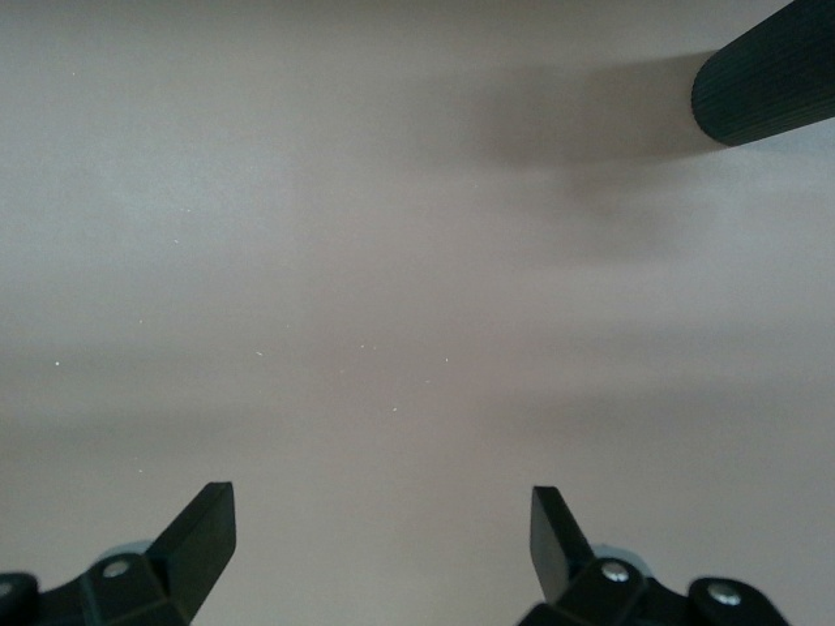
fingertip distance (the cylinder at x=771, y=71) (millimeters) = 415
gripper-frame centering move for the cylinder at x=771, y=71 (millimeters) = right by 272, up by 215
